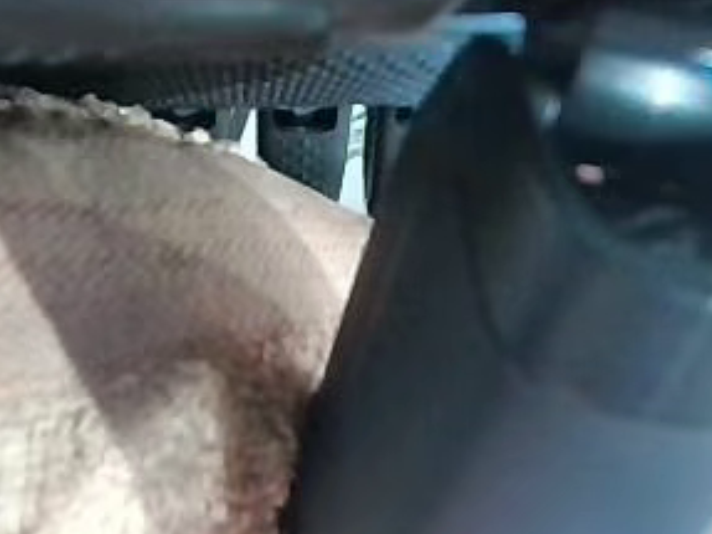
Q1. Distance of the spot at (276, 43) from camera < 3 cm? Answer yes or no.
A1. no

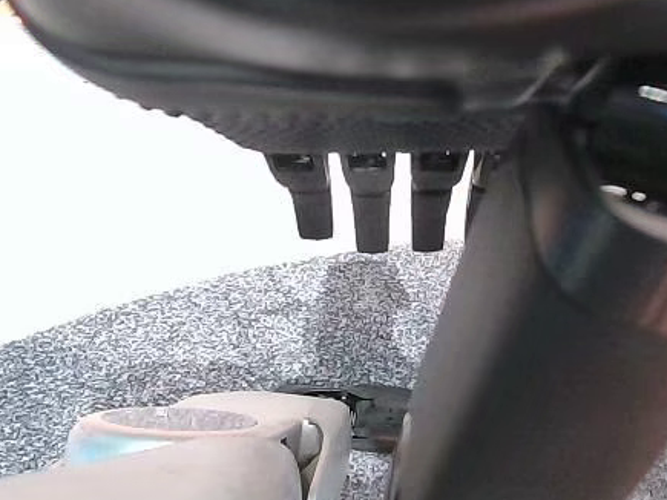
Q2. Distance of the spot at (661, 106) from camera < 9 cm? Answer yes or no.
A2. yes

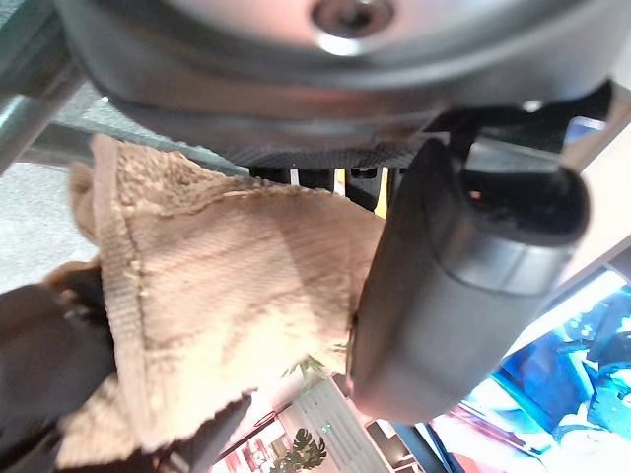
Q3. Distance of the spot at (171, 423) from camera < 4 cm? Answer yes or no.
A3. no

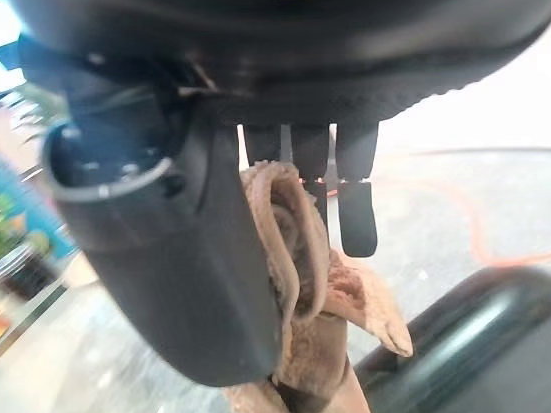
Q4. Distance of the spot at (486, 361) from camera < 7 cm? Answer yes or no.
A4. no

